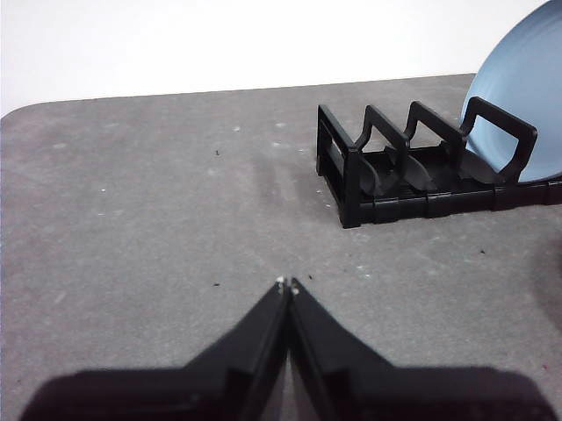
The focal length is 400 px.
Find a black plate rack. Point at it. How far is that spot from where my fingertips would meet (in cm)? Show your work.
Where the fingertips would meet: pixel (287, 291), depth ≈ 13.3 cm
Black plate rack: pixel (400, 181), depth ≈ 37.2 cm
Forward = object depth − fingertip depth = 37.2 − 13.3 = 23.9 cm
Right of the fingertips ≈ 10.6 cm
Down from the fingertips ≈ -5.4 cm
Total distance = √(forward² + right² + down²) = √(23.9² + 10.6² + (-5.4)²) = 26.7 cm
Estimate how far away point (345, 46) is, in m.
0.764
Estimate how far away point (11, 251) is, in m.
0.347
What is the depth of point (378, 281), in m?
0.309
